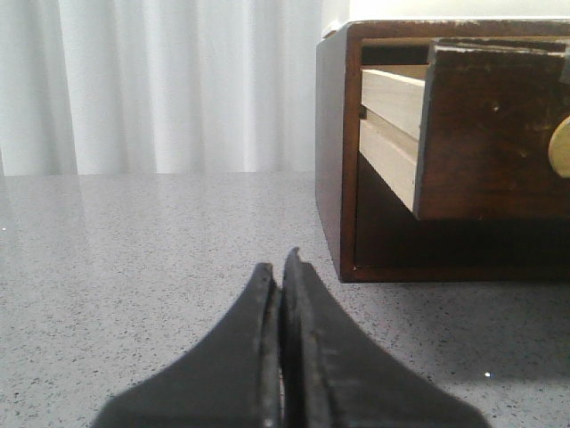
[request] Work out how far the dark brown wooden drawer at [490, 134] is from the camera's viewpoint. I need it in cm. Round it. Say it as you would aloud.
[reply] nineteen centimetres
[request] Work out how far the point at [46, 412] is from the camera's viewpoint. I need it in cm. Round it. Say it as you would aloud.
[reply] twenty-four centimetres
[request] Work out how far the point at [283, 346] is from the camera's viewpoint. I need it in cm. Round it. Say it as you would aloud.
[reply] eleven centimetres
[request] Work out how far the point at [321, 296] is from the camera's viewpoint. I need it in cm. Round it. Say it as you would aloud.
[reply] ten centimetres
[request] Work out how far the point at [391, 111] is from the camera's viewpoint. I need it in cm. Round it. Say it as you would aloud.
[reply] twenty-five centimetres
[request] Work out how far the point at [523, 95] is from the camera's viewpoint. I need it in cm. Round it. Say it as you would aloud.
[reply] nineteen centimetres
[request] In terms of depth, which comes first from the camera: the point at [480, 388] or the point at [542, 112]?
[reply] the point at [542, 112]
